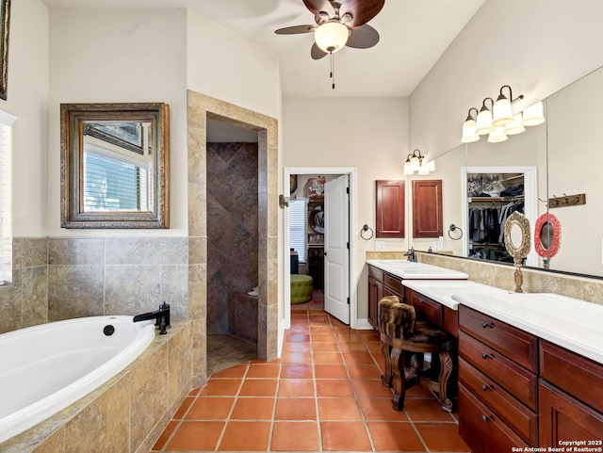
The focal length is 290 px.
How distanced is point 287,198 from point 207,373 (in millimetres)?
2142

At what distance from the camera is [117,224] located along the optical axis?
7.37 ft

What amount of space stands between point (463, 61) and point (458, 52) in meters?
0.15

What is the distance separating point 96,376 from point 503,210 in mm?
2598

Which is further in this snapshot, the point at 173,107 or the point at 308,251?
the point at 308,251

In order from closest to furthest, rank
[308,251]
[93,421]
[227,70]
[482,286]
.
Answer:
[93,421], [482,286], [227,70], [308,251]

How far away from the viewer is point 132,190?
2273 mm

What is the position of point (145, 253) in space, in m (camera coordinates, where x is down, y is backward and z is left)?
(0.22, -2.28, 1.23)

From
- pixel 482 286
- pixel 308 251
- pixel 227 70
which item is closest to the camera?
pixel 482 286

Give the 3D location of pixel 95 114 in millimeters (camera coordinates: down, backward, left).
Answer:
(-879, -2258, 1614)

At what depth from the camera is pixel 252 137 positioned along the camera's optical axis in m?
3.60

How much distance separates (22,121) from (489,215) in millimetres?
3508

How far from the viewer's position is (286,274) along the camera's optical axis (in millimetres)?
3586

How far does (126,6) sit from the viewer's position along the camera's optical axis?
7.52ft

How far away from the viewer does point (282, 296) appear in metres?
3.59

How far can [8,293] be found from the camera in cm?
198

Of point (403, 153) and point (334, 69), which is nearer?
point (334, 69)

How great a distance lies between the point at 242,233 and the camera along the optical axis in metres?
3.80

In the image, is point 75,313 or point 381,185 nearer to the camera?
point 75,313

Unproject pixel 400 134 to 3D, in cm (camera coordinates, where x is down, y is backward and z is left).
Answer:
(-123, -384, -132)

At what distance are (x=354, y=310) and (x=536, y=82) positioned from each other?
2.93m

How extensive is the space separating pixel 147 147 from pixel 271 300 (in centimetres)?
172

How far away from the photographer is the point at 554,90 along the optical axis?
167 cm
